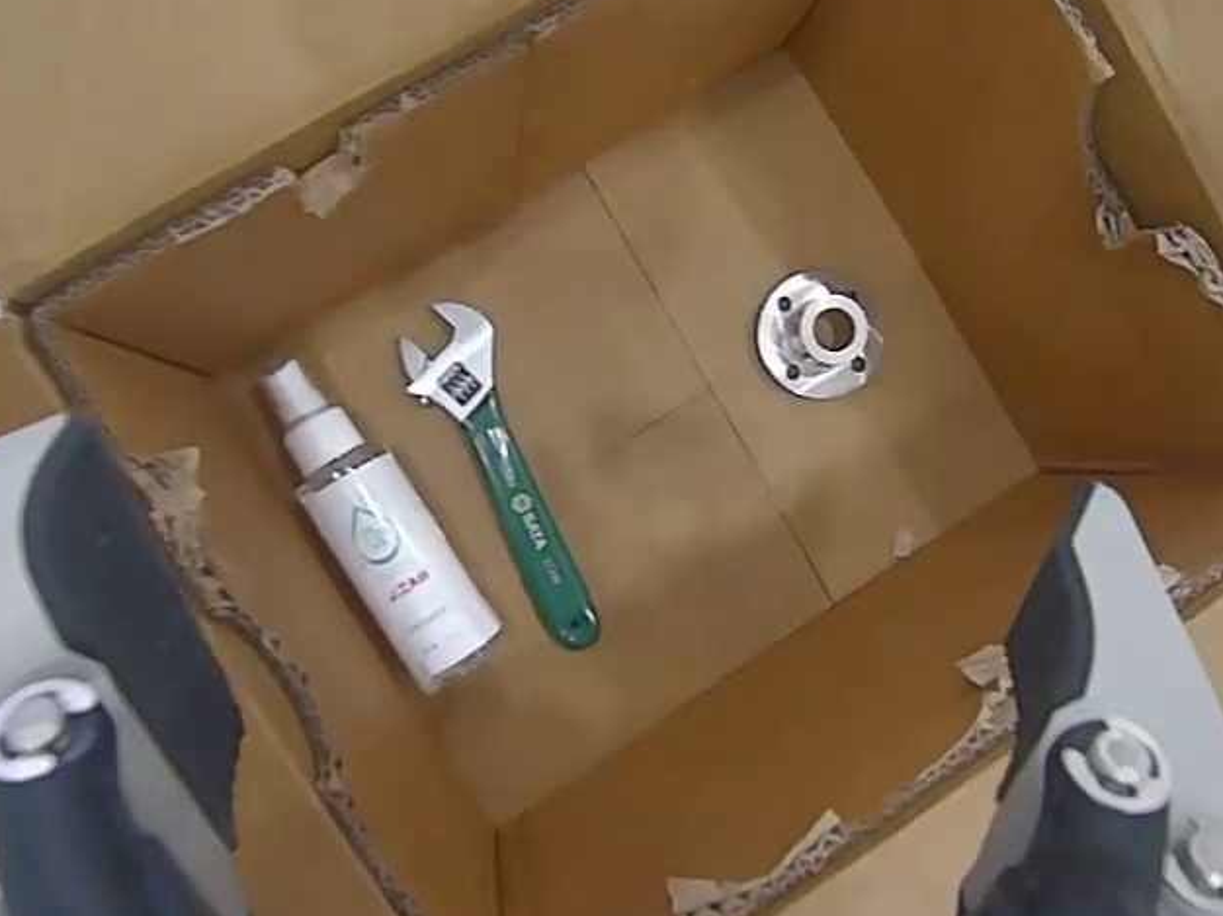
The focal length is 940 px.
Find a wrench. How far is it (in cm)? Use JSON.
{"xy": [503, 504], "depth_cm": 39.0}
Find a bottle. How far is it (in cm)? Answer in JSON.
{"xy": [379, 555], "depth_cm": 35.6}
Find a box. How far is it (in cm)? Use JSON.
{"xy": [948, 51], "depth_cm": 33.2}
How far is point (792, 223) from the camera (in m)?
0.420
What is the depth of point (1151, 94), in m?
0.269
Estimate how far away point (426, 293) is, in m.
0.396
